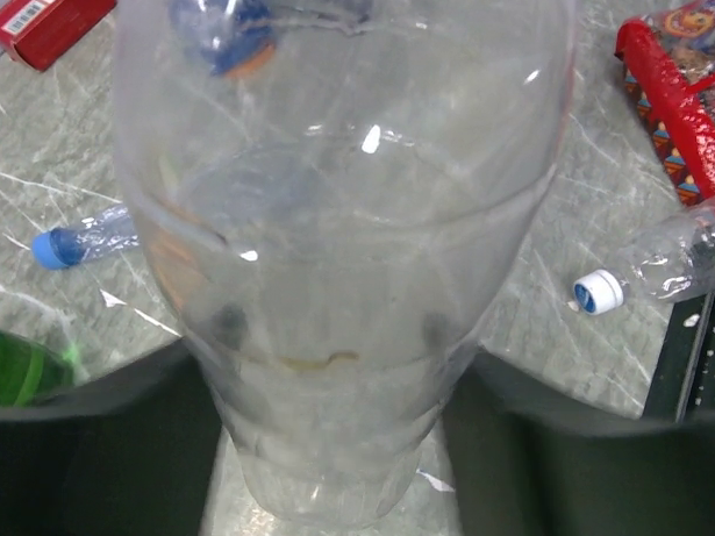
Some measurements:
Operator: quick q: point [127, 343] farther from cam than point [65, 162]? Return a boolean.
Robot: false
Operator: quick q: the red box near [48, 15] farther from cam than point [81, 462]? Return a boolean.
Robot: true
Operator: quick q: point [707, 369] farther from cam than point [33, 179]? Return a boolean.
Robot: false
